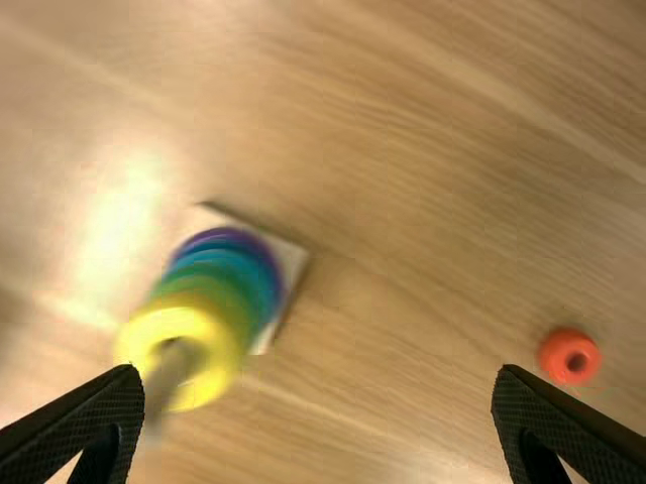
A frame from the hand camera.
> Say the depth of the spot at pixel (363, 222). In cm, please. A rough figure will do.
29
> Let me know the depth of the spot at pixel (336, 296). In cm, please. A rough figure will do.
30
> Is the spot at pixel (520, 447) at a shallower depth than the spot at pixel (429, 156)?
yes
